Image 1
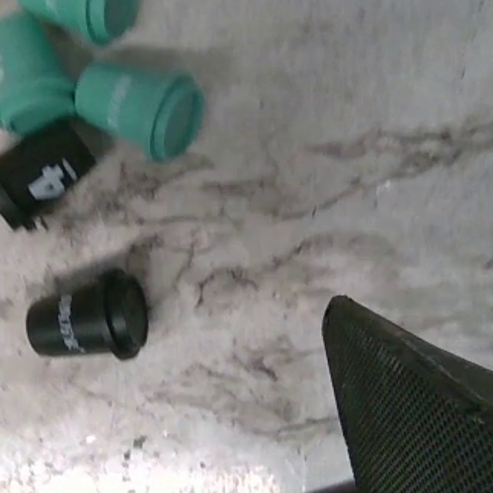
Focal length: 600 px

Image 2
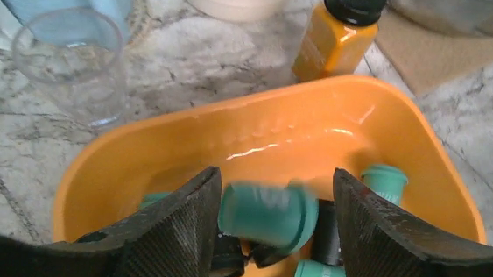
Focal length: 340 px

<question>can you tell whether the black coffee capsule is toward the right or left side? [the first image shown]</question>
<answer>left</answer>
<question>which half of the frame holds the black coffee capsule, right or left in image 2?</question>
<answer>right</answer>
